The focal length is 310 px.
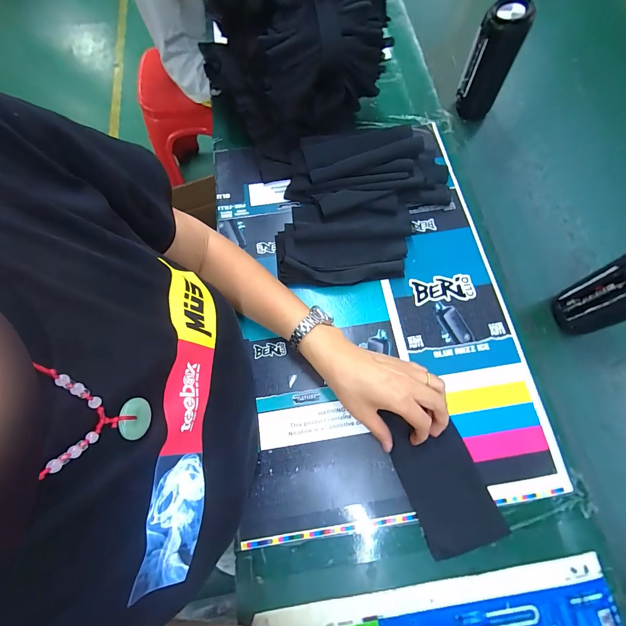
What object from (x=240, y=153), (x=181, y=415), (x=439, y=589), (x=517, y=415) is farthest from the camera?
(x=240, y=153)

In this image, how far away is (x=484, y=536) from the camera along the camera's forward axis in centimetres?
33.2

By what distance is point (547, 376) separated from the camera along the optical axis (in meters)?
0.403

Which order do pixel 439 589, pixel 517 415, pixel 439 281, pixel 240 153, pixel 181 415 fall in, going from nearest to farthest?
pixel 181 415, pixel 439 589, pixel 517 415, pixel 439 281, pixel 240 153

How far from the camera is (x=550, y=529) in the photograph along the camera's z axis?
0.334 metres

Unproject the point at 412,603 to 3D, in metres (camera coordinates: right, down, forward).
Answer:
(0.101, 0.297, 0.318)

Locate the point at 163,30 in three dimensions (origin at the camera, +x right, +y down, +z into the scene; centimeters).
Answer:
(-35.2, -66.6, 73.3)

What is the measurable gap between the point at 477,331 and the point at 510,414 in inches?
4.13

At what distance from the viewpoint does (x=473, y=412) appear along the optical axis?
0.375 m

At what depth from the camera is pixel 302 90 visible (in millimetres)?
417

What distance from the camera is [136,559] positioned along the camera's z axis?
163mm

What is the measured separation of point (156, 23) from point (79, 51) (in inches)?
42.53

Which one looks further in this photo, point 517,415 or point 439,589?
point 517,415

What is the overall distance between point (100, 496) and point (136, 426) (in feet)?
0.112

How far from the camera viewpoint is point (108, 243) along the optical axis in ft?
0.630

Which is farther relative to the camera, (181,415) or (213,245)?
(213,245)

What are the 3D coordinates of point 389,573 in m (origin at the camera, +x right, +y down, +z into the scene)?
(0.081, 0.274, 0.327)

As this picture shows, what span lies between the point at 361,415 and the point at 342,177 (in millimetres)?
328

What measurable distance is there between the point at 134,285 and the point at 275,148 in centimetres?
37.3

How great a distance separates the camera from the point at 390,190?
0.448 metres

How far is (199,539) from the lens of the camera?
0.200 metres

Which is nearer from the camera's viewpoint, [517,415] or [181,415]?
[181,415]

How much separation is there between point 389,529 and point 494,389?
20.4 cm
